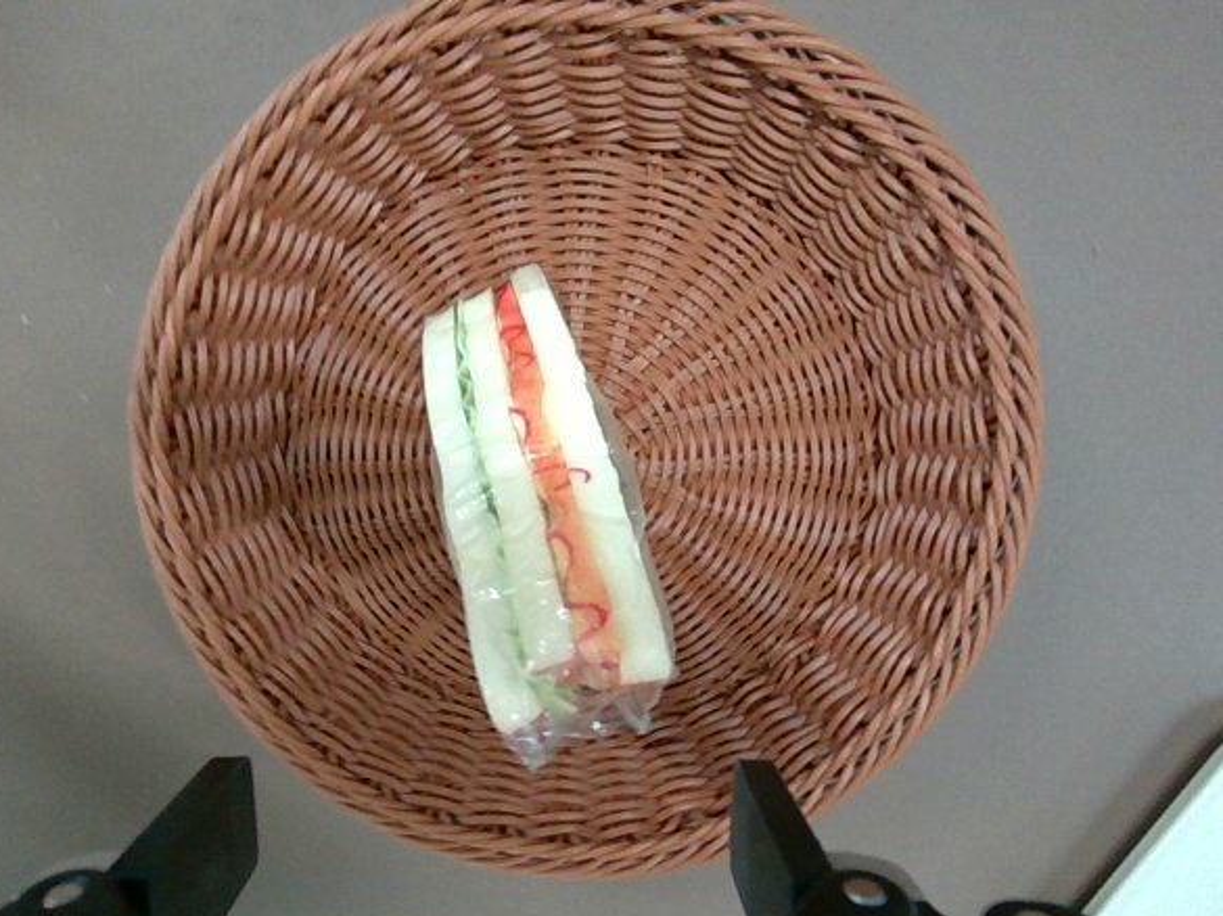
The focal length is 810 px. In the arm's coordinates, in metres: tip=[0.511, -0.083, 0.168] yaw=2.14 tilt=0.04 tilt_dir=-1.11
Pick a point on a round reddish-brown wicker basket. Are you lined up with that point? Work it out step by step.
Round reddish-brown wicker basket: pixel (778, 266)
Going straight down, the gripper lands at: (516, 702)
Error right in the image ≈ 0.085 m
Error up in the image ≈ 0.116 m
Image right, in the arm's axes = (cos(yaw), sin(yaw)) = (cos(2.14), sin(2.14)) = (-0.539, 0.842)
Image up, in the arm's axes = (-sin(yaw), cos(yaw)) = (-0.842, -0.539)
Move = error right · image right + error up · image up = 0.085 · (-0.539, 0.842) + 0.116 · (-0.842, -0.539) = (-0.143, 0.009) m
Target = tip + move = (0.511, -0.083) + (-0.143, 0.009) = (0.368, -0.074) m
Distance to move = √((-0.143)² + 0.009²) = 0.143 m
Lined up (within 0.02 m)? 0.143 ≥ 0.02, so no
